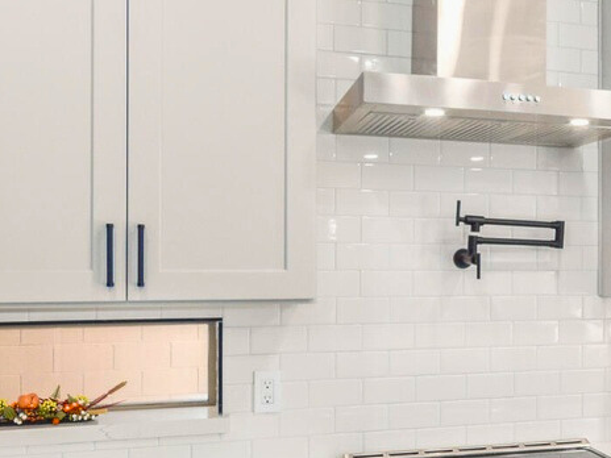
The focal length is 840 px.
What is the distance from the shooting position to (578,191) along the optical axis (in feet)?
8.28

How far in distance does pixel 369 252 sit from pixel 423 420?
52cm

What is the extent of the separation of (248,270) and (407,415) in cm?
73

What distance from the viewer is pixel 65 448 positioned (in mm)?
2262

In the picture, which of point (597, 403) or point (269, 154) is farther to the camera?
point (597, 403)

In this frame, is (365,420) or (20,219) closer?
(20,219)

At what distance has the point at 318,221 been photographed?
7.91 ft

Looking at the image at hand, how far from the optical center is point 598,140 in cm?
241

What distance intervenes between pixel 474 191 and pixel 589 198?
0.38 metres

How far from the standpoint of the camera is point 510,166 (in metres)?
2.49

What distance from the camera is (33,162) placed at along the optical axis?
1.97 metres

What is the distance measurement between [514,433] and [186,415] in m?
0.96

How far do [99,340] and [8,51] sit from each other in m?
0.78

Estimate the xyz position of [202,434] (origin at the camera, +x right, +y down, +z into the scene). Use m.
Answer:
(-0.26, 0.55, 2.30)

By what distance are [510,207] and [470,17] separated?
24.0 inches

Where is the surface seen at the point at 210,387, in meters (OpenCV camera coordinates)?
(-0.25, 0.44, 2.37)

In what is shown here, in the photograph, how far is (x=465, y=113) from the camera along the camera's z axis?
2.01 meters

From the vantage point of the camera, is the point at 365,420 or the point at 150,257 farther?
the point at 365,420

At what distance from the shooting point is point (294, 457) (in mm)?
2361

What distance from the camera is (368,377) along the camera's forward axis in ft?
7.91

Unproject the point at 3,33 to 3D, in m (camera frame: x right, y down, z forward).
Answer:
(-0.63, -0.41, 1.98)
